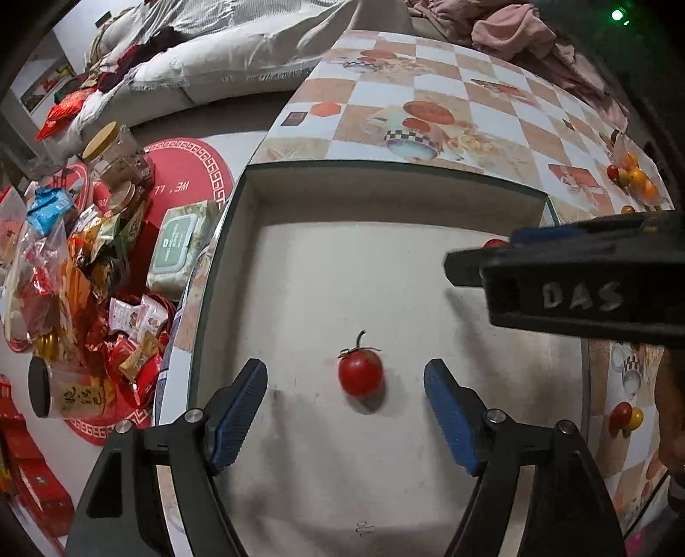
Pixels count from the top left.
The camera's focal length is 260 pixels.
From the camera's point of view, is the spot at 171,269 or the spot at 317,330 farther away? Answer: the spot at 171,269
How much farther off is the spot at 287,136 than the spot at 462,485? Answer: 9 cm
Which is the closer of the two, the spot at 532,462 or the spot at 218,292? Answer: the spot at 532,462
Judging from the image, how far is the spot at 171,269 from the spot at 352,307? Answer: 30 cm
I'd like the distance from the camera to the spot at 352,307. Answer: 15 cm
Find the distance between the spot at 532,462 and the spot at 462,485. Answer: 8 cm
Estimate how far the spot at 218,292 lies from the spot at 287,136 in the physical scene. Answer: 16 cm
